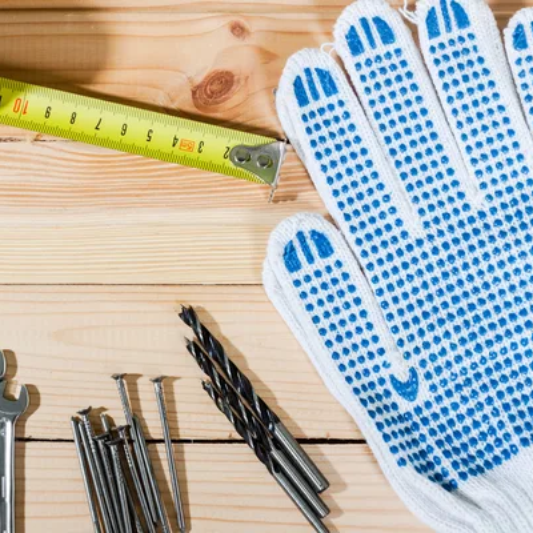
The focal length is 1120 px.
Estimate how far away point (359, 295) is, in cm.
42.1
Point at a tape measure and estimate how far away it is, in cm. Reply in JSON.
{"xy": [125, 128], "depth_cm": 42.5}
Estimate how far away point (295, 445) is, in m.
0.42
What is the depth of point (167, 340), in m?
0.43
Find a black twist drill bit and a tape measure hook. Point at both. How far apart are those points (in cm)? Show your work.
Black twist drill bit: at (255, 400), depth ≈ 42.2 cm
Tape measure hook: at (261, 161), depth ≈ 42.3 cm
Gap across the image ≈ 9.0 cm
Depth gap = 42.3 - 42.2 = 0.1 cm
Distance = √(gap across the image² + depth gap²) = √(9.0² + 0.1²) = 9.0 cm
